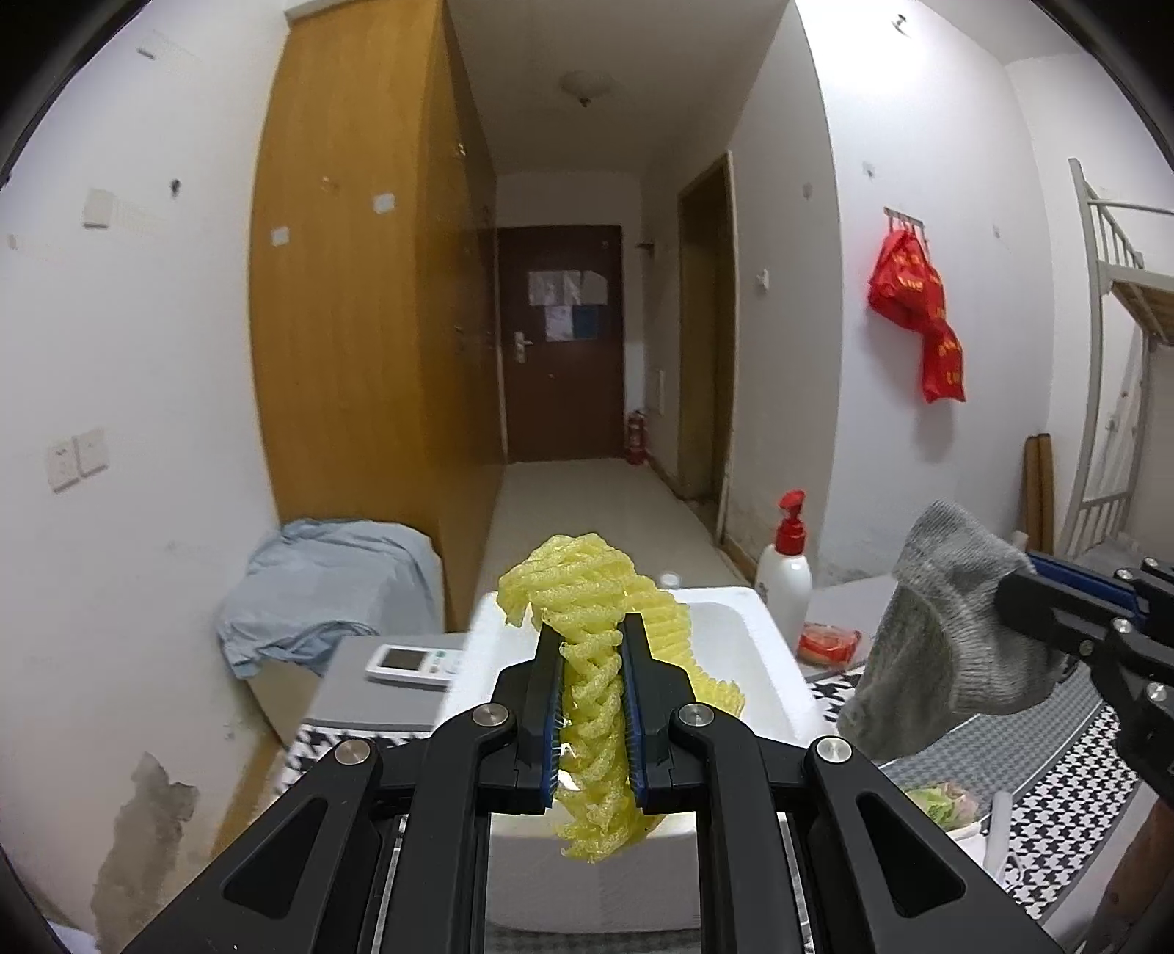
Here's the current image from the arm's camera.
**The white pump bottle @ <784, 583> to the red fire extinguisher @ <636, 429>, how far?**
~3491 mm

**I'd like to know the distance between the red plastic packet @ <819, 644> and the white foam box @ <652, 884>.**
roughly 354 mm

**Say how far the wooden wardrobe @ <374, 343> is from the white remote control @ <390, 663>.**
Looks like 1052 mm.

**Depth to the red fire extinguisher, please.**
Approximately 3759 mm.

